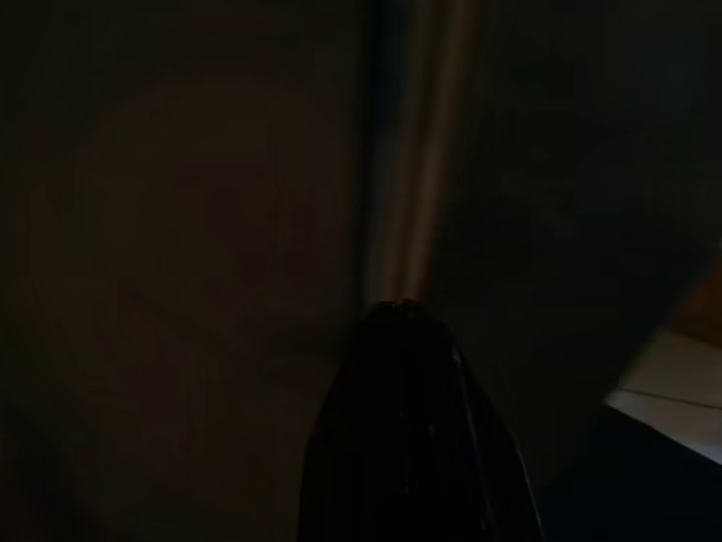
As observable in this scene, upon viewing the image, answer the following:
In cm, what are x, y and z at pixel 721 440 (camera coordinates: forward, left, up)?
(85.3, -54.4, -25.6)

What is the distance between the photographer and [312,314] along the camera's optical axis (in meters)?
0.104

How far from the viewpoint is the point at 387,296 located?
0.319ft

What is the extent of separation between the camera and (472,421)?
72 mm

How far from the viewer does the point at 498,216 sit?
0.316 ft

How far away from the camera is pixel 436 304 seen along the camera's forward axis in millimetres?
102

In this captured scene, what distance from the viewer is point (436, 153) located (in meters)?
0.086

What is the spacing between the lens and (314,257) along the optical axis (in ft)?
0.321

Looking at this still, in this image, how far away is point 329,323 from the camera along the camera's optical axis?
0.104 metres

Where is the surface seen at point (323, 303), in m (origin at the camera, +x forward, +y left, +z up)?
(0.102, 0.007, -0.006)

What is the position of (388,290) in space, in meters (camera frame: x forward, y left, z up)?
(0.098, -0.005, -0.003)

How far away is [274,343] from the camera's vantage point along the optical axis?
10.8cm
